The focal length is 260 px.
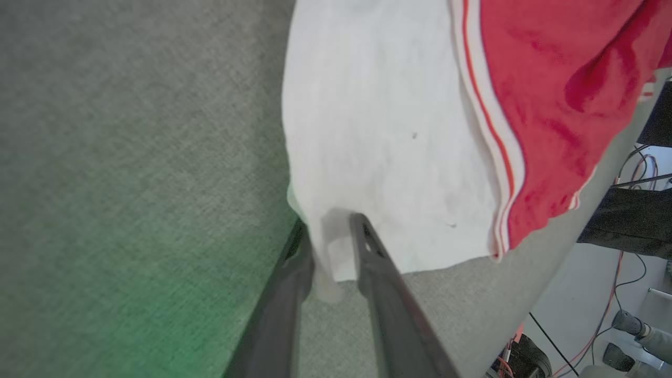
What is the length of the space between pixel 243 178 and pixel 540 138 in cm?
17.8

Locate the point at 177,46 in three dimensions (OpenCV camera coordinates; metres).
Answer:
(-0.051, -0.044, 0.083)

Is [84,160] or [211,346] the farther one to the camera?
[211,346]

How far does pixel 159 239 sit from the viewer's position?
0.298 ft

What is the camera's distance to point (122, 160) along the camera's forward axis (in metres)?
0.083

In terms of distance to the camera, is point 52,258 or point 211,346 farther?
point 211,346

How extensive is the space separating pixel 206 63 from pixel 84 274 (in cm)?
8.3

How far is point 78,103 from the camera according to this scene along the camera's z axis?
0.077 meters

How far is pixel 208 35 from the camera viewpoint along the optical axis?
0.282ft

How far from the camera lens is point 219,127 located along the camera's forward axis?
3.61 inches

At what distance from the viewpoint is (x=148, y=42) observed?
80mm

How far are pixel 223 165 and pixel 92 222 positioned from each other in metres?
0.045

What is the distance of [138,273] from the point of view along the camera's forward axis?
0.090 metres

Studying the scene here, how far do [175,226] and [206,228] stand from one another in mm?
10

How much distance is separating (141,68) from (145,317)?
0.288 feet

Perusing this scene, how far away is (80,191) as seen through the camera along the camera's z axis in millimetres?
80

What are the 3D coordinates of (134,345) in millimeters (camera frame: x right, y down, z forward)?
(-75, 62, 94)

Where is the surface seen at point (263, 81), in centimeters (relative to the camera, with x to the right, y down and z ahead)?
(-2.6, -3.7, 9.4)

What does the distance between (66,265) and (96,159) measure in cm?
3.8

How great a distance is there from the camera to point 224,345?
0.348 ft
